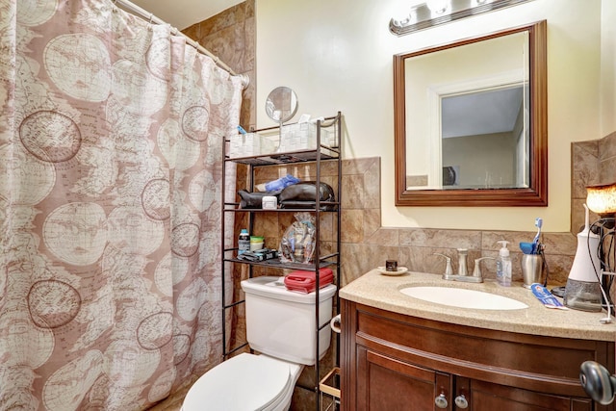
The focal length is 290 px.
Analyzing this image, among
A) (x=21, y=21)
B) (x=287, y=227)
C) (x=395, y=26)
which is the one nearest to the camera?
(x=21, y=21)

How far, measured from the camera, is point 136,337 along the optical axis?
1345mm

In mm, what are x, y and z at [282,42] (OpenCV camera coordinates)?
(-157, -1000, 1773)

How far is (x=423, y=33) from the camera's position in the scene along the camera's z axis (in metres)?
1.38

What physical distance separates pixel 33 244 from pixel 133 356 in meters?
0.65

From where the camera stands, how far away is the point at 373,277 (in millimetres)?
1276

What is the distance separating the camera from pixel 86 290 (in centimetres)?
116

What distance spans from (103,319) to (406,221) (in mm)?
1416

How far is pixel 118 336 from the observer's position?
131 cm

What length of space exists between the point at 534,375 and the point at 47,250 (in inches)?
64.0

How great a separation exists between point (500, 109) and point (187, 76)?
1559 mm

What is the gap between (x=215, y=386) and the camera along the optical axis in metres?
1.17

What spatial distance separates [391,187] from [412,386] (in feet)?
2.80

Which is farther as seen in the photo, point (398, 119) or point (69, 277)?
point (398, 119)

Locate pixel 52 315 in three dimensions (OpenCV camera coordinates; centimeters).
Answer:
(-96, 41, 108)

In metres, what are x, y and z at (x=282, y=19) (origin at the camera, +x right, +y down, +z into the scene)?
(-0.16, -1.14, 1.78)

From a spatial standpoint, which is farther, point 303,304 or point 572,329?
point 303,304

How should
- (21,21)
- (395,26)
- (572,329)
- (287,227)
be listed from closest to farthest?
(572,329), (21,21), (395,26), (287,227)

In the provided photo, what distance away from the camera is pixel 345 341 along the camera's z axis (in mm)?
1085

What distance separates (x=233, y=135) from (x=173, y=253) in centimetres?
74

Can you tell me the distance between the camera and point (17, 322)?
1.03 metres

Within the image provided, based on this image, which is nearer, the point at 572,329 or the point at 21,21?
the point at 572,329

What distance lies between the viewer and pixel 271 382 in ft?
3.94
